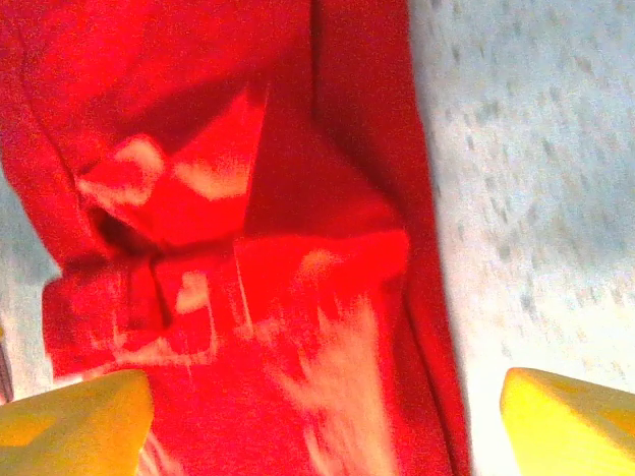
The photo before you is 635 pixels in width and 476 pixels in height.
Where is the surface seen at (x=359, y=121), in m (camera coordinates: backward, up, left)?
(-0.137, 0.040, -0.015)

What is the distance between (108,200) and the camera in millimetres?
175

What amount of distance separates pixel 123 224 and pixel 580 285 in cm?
20.3

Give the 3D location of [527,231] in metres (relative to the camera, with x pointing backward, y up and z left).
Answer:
(-0.122, 0.002, -0.065)

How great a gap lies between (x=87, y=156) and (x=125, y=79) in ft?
0.155

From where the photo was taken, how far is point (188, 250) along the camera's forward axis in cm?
18.1

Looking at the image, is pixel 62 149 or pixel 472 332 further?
pixel 62 149

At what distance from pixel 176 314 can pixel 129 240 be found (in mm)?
54

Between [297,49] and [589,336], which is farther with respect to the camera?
[297,49]

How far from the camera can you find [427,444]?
5.60 inches

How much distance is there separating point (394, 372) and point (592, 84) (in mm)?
106

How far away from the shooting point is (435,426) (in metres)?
0.143

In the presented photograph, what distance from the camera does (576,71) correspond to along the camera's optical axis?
0.354ft

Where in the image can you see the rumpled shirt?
(247, 249)

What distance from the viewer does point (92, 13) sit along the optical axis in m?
0.191

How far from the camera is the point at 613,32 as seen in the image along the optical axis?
0.103 metres

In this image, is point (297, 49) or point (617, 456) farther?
point (297, 49)

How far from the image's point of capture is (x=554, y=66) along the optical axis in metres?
0.110
